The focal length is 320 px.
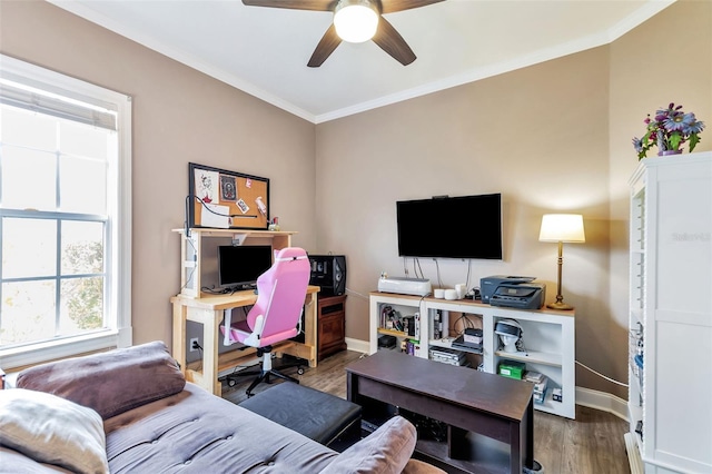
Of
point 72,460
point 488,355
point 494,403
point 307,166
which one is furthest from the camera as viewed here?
point 307,166

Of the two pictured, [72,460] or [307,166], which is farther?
[307,166]

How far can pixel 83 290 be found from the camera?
87.2 inches

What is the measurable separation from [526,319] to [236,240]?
2617 mm

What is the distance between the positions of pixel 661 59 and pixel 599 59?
415mm

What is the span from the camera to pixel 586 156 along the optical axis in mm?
2498

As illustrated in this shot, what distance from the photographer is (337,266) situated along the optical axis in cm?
362

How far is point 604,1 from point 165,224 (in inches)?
138

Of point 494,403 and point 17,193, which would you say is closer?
point 494,403

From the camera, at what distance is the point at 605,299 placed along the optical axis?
7.93ft

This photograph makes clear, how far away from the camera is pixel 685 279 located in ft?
4.55

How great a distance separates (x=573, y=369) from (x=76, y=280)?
3.49 meters

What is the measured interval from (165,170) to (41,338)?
1.37 metres

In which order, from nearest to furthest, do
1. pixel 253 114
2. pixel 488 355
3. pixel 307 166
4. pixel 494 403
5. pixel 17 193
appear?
pixel 494 403 → pixel 17 193 → pixel 488 355 → pixel 253 114 → pixel 307 166

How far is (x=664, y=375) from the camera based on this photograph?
4.70ft

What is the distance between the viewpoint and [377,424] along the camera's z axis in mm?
1923

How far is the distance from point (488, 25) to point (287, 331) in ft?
9.20

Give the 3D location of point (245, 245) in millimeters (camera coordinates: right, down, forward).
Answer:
(-1077, 81, 3125)

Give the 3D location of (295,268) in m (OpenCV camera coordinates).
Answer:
(-0.47, 0.24, 2.48)

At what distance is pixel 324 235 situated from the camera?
13.1 ft

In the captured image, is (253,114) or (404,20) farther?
(253,114)

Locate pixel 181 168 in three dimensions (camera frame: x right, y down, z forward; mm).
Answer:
(-1453, -571, 2682)

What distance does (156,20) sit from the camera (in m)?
2.26
